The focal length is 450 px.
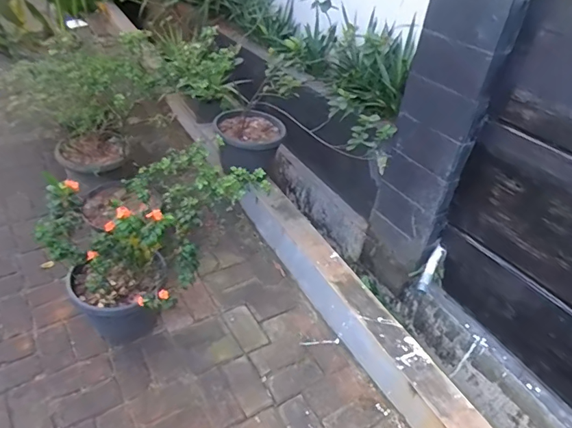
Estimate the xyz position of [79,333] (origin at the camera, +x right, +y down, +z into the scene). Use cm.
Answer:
(-76.2, 44.3, 165.6)

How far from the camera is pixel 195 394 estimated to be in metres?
1.53

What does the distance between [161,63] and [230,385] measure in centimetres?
118.1

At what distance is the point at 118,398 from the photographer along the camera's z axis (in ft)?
4.91

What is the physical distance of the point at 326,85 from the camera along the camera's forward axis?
7.461 feet

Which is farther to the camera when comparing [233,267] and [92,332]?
[233,267]

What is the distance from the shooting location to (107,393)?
4.942ft

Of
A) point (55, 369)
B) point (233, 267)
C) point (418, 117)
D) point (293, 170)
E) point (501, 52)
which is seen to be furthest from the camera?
point (293, 170)

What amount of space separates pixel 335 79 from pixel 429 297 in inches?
42.92

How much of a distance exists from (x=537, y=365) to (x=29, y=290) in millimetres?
1940

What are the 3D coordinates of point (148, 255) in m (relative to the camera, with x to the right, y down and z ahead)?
(-0.434, 0.131, 1.426)

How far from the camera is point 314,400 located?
1.58m

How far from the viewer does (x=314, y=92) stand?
2.21 m

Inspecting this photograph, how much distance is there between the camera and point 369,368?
1666 millimetres

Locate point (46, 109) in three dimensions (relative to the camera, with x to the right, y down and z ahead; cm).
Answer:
(-101.0, -44.3, 189.3)

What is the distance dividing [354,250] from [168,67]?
1.21 metres

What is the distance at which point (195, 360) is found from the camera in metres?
1.65

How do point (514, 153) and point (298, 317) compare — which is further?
point (298, 317)

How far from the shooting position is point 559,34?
4.207 ft

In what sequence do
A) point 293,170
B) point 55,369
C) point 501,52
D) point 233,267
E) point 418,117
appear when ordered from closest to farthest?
point 501,52
point 55,369
point 418,117
point 233,267
point 293,170

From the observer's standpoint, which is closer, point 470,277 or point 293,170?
point 470,277

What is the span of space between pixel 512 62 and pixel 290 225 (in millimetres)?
1068

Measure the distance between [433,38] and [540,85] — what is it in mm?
399
